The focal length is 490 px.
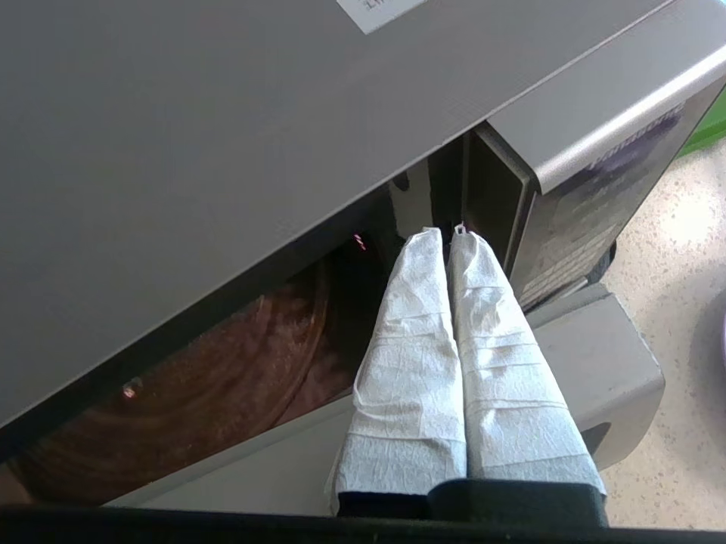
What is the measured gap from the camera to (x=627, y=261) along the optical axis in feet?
1.398

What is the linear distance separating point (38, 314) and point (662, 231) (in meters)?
0.468

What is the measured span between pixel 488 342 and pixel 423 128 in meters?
0.090

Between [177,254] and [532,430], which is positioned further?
[177,254]

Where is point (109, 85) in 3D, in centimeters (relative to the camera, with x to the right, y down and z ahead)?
(-9.7, -7.2, 19.3)

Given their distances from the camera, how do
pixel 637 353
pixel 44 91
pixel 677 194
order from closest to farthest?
pixel 637 353, pixel 44 91, pixel 677 194

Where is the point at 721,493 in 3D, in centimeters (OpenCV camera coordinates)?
(27.4, 17.0, 35.0)

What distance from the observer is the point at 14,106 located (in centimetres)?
19.8

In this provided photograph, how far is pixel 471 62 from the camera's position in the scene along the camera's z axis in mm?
167

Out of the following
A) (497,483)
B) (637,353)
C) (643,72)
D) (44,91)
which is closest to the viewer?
(497,483)

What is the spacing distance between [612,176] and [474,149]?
0.207 feet

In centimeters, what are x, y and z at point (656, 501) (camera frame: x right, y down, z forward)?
(22.5, 17.6, 35.5)

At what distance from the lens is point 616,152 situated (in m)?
0.164

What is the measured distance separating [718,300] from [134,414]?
497mm

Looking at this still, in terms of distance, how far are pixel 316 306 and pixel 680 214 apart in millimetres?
344

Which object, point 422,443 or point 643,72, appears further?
point 643,72

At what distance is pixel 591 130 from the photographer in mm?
150

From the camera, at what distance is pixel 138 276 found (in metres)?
0.160

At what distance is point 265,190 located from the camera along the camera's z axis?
0.163 metres

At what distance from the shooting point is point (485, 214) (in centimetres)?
18.5

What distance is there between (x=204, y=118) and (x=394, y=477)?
14.8cm

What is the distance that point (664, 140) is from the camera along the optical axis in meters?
0.184

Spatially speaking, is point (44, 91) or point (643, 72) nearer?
point (643, 72)
